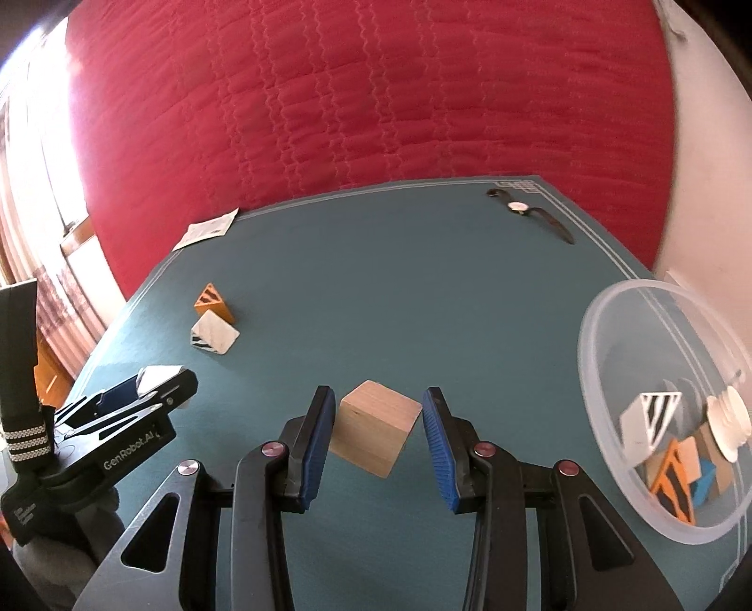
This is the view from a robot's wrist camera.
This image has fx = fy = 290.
the plain wooden cube_width:
3 cm.
nearer to lens (the plain wooden cube / the wristwatch):
The plain wooden cube.
